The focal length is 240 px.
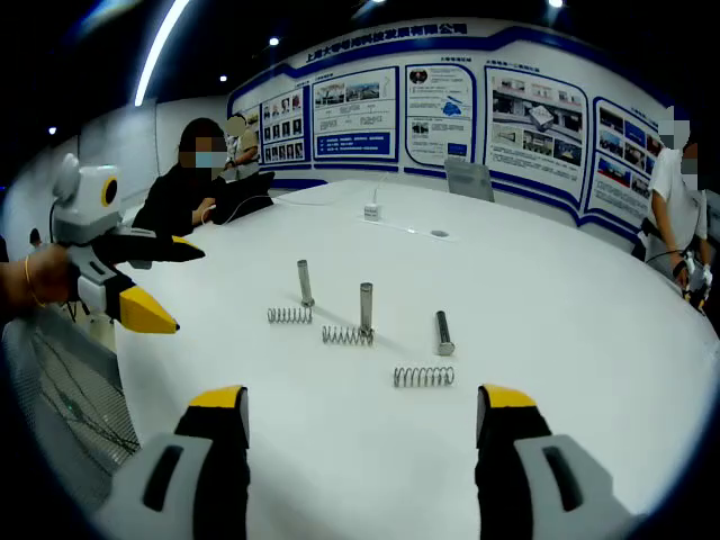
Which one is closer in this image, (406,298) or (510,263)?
(406,298)

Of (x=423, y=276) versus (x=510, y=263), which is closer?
(x=423, y=276)

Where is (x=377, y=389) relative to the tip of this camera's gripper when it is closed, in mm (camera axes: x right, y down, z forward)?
(7, 32, 58)

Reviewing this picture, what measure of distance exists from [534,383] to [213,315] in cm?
37.6

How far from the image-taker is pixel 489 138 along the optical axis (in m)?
1.573

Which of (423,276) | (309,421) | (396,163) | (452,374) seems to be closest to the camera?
(309,421)

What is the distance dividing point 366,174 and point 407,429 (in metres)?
2.656

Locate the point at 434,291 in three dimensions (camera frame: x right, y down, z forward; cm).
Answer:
(9.5, 1.9, 30.9)

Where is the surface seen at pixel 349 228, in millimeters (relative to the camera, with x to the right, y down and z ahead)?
(-33, -110, 520)

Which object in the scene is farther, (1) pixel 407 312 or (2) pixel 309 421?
(1) pixel 407 312

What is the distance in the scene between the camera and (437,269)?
0.362 metres

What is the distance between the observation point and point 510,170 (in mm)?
1609

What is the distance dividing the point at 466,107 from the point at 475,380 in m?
2.235

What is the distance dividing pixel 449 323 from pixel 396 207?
0.510 meters

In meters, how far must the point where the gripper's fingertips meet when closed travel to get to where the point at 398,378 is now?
0.072

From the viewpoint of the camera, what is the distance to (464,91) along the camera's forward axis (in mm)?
1457

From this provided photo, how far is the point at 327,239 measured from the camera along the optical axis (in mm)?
469

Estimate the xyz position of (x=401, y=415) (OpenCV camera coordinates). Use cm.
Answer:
(2.9, 10.7, 16.1)

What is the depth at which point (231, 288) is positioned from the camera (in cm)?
31.2

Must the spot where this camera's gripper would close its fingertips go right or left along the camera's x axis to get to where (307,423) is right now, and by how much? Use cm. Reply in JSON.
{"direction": "left", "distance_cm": 4.7}

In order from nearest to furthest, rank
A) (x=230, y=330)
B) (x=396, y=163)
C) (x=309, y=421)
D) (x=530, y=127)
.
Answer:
(x=309, y=421) → (x=230, y=330) → (x=530, y=127) → (x=396, y=163)

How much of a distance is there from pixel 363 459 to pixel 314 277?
0.841 feet

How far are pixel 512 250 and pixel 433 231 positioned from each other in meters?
0.187

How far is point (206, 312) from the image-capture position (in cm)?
26.2

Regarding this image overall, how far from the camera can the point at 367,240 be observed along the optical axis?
0.465 meters

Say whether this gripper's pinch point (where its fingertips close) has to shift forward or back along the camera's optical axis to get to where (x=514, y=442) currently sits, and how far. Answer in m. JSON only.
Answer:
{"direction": "back", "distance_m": 0.073}

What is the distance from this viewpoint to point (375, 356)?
0.710 ft
